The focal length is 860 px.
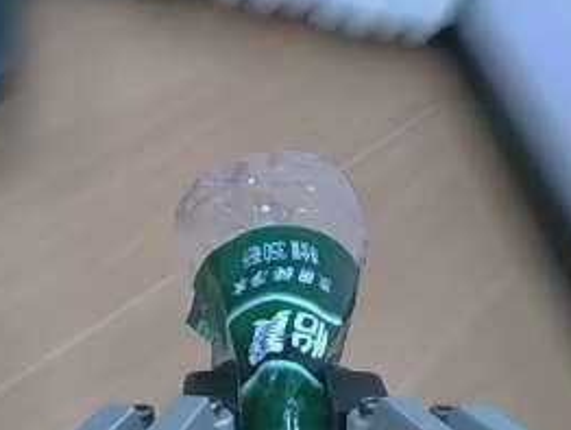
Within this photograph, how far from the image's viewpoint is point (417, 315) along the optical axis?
0.621m

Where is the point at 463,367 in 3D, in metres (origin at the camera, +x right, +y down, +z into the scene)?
(0.122, 0.105, 0.599)

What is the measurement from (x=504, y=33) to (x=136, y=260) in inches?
17.40

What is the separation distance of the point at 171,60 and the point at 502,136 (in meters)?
0.309

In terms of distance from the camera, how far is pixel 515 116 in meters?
0.778

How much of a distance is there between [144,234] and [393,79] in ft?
1.203

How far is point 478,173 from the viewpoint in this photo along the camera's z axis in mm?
776

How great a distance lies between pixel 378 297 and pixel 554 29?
0.314 m

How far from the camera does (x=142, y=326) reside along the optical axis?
52.2cm

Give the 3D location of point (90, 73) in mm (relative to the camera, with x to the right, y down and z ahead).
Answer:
(-162, -118, 699)

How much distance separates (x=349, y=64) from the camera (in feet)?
2.751

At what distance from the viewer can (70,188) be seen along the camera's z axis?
1.944 feet

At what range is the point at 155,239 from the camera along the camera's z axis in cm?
58.0

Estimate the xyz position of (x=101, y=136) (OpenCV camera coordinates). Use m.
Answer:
(-0.141, -0.060, 0.644)

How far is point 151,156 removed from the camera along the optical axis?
2.131ft

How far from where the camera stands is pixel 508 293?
671mm
